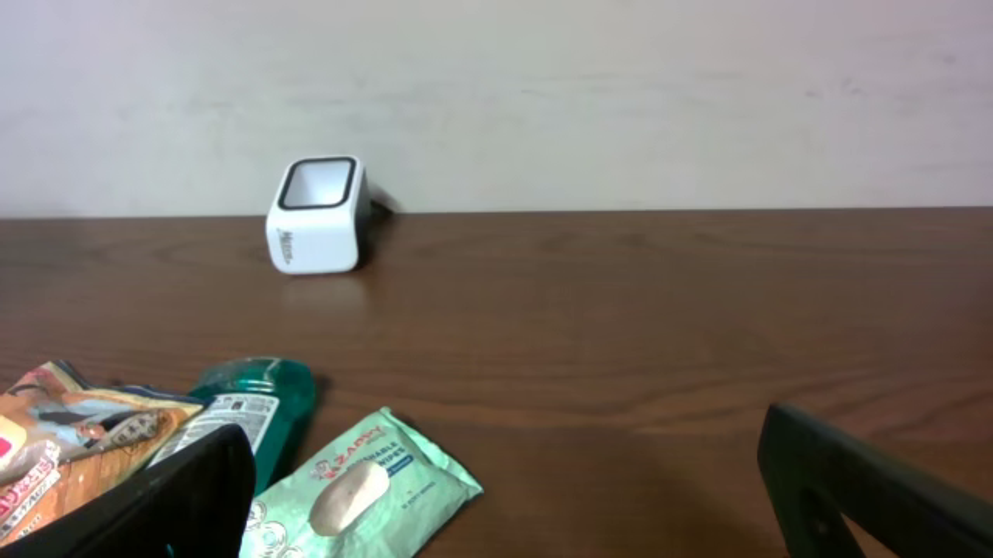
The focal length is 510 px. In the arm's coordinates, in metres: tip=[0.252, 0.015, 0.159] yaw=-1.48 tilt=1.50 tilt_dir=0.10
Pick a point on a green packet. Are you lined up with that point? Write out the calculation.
Green packet: at (360, 506)
Going straight down, the gripper lands: below the image
Offset right in the image ≈ -0.072 m
Offset up in the image ≈ 0.092 m
Image right, in the arm's axes = (cos(yaw), sin(yaw)) = (cos(-1.48), sin(-1.48)) = (0.091, -0.996)
Image up, in the arm's axes = (-sin(yaw), cos(yaw)) = (0.996, 0.091)
Move = offset right × image right + offset up × image up = -0.072 × (0.091, -0.996) + 0.092 × (0.996, 0.091) = (0.085, 0.080) m
Target = tip + move = (0.252, 0.015) + (0.085, 0.080) = (0.337, 0.095) m
Length of the move = √(0.085² + 0.080²) = 0.117 m
Lined up (within 0.02 m)? 0.117 ≥ 0.02, so no
